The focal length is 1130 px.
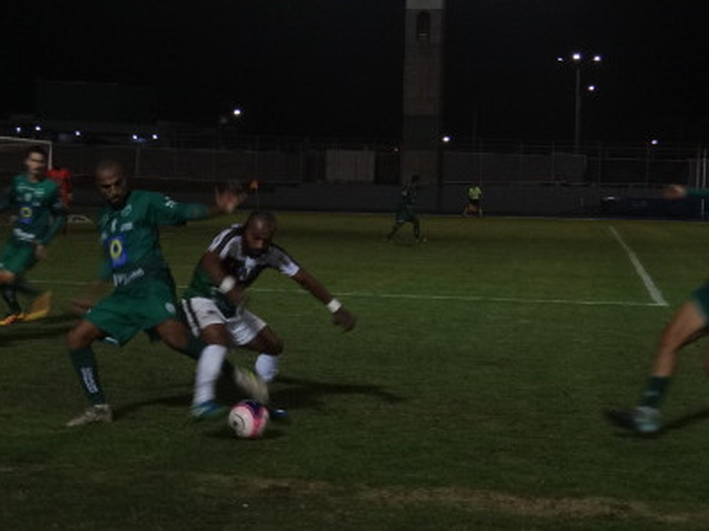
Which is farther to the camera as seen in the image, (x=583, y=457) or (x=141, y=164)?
(x=141, y=164)

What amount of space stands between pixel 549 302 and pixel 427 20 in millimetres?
42739

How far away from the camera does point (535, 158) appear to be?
6369 cm

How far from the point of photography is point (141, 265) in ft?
24.8

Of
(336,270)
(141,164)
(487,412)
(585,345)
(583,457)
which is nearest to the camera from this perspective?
(583,457)

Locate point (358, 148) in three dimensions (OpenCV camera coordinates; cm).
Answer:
(19, -673, 6524)

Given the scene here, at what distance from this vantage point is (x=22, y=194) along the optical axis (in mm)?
12417

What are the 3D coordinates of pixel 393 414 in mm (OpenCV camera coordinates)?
(281, 1079, 8244)

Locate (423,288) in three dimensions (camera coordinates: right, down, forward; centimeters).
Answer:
(107, 36, 1768)

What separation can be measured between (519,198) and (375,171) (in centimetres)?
820

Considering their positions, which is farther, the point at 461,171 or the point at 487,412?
the point at 461,171

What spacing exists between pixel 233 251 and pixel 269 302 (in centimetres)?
741

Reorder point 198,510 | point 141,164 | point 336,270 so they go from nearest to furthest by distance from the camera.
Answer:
point 198,510
point 336,270
point 141,164

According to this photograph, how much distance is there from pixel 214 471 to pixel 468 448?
1698mm

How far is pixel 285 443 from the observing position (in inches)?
286

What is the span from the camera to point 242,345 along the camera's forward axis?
26.7 ft

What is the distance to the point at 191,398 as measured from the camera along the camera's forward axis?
340 inches

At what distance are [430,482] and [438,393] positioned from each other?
273cm

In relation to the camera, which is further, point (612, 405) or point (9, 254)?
point (9, 254)

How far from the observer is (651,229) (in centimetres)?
4136

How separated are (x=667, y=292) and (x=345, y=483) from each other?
41.8 feet

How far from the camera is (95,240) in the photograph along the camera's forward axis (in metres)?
28.7

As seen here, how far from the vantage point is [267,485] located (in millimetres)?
6224
